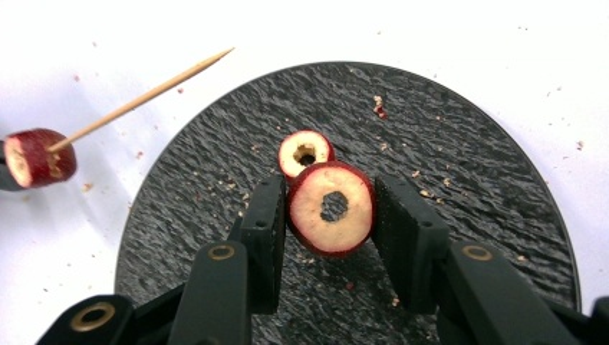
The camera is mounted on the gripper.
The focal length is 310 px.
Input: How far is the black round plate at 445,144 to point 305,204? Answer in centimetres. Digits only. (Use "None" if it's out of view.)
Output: 9.3
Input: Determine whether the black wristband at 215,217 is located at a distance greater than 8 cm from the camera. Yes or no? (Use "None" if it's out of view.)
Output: None
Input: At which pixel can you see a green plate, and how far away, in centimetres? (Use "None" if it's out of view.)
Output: None
